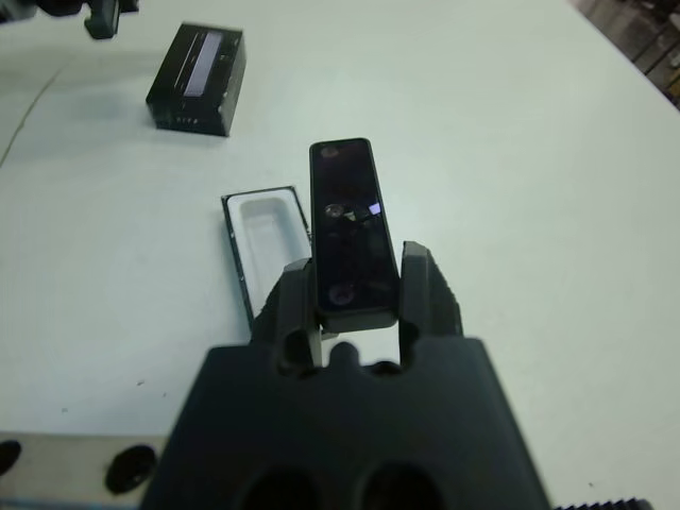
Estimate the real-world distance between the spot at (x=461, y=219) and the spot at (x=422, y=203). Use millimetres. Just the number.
34
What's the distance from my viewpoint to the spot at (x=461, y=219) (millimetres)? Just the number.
254
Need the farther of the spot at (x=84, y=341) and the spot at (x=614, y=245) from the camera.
spot at (x=614, y=245)
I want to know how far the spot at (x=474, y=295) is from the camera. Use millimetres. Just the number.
225
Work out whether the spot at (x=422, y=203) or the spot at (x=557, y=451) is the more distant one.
spot at (x=422, y=203)
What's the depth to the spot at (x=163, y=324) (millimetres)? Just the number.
184
